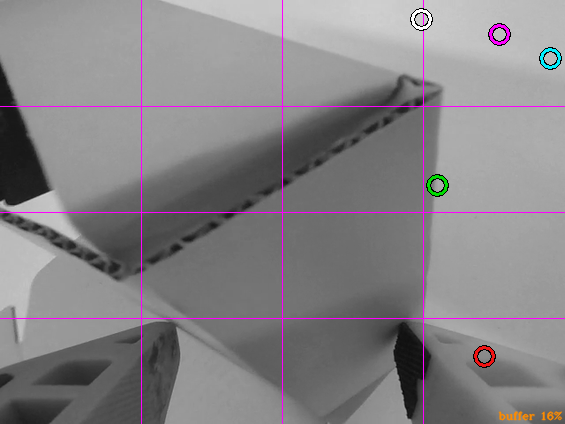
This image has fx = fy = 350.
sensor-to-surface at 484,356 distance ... 3 in.
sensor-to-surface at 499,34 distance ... 10 in.
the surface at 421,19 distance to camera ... 11 in.
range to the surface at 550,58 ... 9 in.
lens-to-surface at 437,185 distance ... 9 in.
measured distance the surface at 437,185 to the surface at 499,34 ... 5 in.
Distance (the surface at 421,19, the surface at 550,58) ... 4 in.
